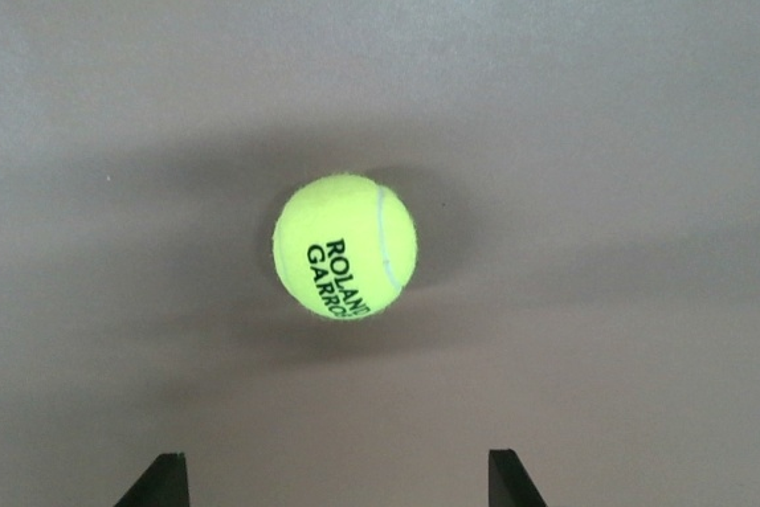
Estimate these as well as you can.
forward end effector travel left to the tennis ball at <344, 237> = 7.0 centimeters
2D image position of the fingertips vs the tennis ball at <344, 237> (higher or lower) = lower
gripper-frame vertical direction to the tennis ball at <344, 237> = up
